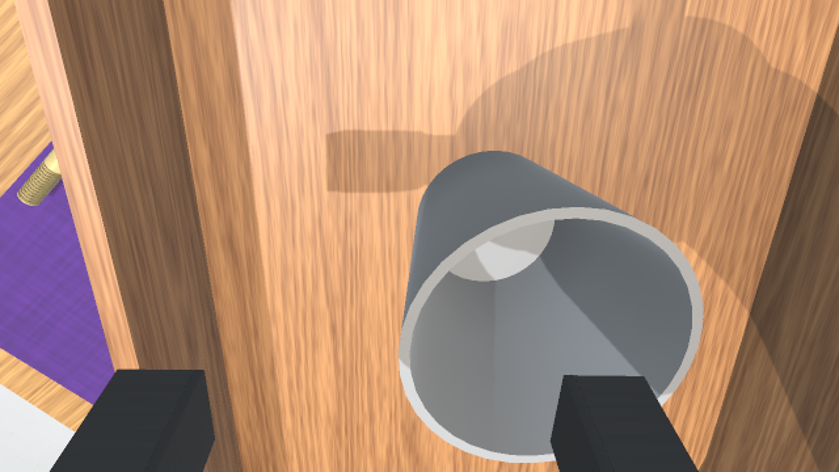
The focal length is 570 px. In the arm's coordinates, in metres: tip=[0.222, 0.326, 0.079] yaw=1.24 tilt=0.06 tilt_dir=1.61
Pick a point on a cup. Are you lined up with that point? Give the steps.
Cup: at (534, 303)
Where the gripper would land: (373, 189)
Offset right in the image ≈ 0.063 m
Offset up in the image ≈ -0.038 m
Image right, in the arm's axes = (cos(yaw), sin(yaw)) = (cos(1.24), sin(1.24)) = (0.325, 0.946)
Image up, in the arm's axes = (-sin(yaw), cos(yaw)) = (-0.946, 0.325)
Move = offset right × image right + offset up × image up = 0.063 × (0.325, 0.946) + (-0.038) × (-0.946, 0.325) = (0.056, 0.047) m
Target = tip + move = (0.222, 0.326) + (0.056, 0.047) = (0.278, 0.373) m
Distance to move = √(0.056² + 0.047²) = 0.073 m
Lined up (within 0.02 m)? 0.073 ≥ 0.02, so no
